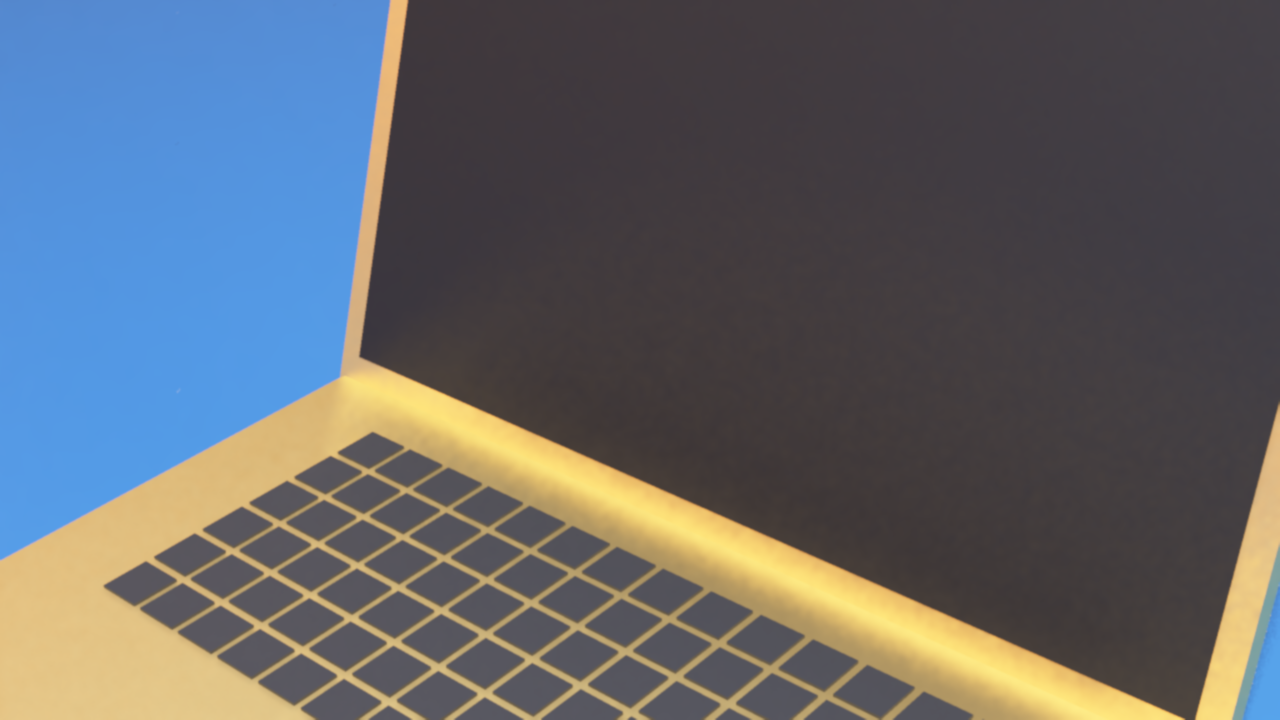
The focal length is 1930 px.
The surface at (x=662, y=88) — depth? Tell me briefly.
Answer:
The surface at (x=662, y=88) is at a depth of 0.596 m.
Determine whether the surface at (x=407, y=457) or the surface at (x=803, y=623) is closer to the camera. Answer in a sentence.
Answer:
Checking the surface at (x=407, y=457) against the surface at (x=803, y=623), the one with less depth is the surface at (x=803, y=623).
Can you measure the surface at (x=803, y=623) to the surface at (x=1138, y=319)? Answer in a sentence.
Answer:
A straight line from the surface at (x=803, y=623) to the surface at (x=1138, y=319) would be 0.134 m long.
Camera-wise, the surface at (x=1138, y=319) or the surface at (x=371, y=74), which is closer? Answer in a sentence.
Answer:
The nearer to the camera, of the surface at (x=1138, y=319) and the surface at (x=371, y=74), is the surface at (x=1138, y=319).
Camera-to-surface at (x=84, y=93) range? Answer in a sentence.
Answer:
Looking through the camera, the surface at (x=84, y=93) is about 1.003 m away.
